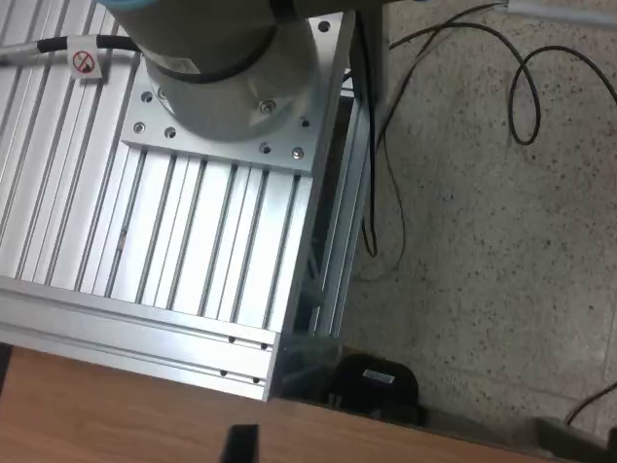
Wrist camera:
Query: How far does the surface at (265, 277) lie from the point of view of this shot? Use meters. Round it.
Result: 0.52 m.
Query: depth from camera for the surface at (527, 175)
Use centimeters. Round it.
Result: 126 cm.
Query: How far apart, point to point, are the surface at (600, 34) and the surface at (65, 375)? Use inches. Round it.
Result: 49 in.
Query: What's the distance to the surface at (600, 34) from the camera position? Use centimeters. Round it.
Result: 130 cm.
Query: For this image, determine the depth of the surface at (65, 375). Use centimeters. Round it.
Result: 60 cm.
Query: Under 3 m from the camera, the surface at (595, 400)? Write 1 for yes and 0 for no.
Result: 1
